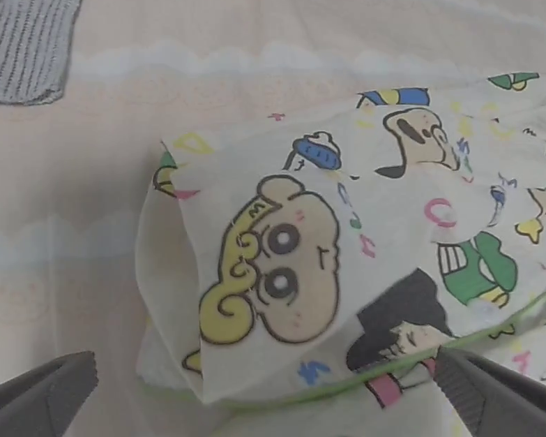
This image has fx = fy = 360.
Give the depth of the spot at (186, 116) relative to the camera.

I'd say 144 mm.

The spot at (494, 130) to the spot at (196, 220), how far?

Roughly 170 mm in a straight line.

Can you tell if the spot at (408, 228) is closer to the camera than the spot at (270, 75)?

Yes

Find the depth of the spot at (196, 220).

That's 106 mm.

The spot at (411, 170) from the spot at (186, 116), distance?

Somewhere around 95 mm.

How much distance separates the camera from the spot at (167, 199)?

Approximately 117 mm.

